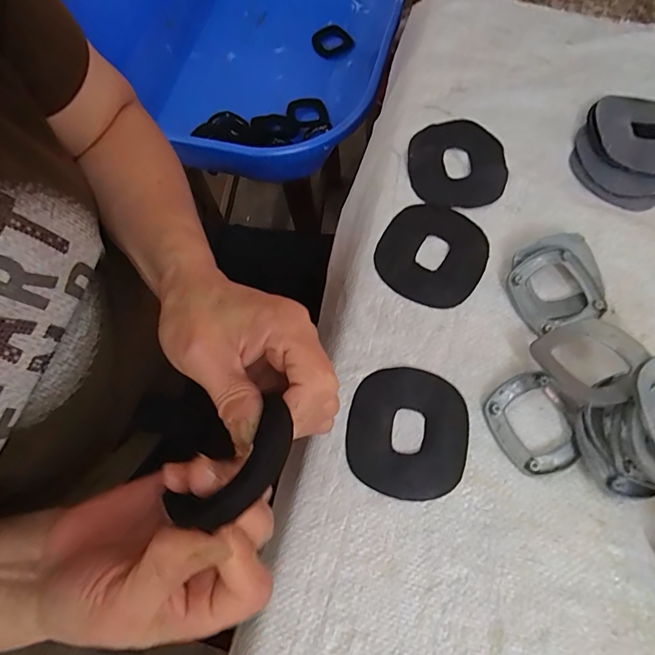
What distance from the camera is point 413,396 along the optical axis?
0.291 m

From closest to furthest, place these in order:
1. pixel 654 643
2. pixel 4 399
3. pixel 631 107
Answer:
pixel 4 399
pixel 654 643
pixel 631 107

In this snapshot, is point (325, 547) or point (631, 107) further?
point (631, 107)

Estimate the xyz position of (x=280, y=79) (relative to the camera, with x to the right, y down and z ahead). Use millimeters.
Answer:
(-79, -415, 735)

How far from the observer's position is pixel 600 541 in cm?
26.4

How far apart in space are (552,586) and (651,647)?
0.194ft

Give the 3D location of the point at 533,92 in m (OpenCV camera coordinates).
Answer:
(0.178, -0.203, 0.379)

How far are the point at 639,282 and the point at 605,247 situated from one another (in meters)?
0.034

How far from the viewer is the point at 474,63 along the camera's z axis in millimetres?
390

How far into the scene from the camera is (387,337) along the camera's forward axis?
0.308 m

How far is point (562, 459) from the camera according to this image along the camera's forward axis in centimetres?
27.8

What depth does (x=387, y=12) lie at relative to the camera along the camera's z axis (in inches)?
28.15

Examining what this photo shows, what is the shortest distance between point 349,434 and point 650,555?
192 millimetres

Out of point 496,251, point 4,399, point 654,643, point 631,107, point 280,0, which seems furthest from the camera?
point 280,0

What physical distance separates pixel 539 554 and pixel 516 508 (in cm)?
2.8

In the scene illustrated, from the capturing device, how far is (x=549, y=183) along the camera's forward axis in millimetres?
348

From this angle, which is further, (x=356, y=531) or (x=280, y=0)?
(x=280, y=0)

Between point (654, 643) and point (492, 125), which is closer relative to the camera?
point (654, 643)

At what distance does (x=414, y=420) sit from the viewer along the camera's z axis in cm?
28.8

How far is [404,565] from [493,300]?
0.613 feet

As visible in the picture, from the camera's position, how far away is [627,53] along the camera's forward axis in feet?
1.300

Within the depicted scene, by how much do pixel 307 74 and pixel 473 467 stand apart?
0.683 m

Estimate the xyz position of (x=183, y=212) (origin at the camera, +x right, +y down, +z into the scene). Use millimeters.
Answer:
(-92, -74, 282)
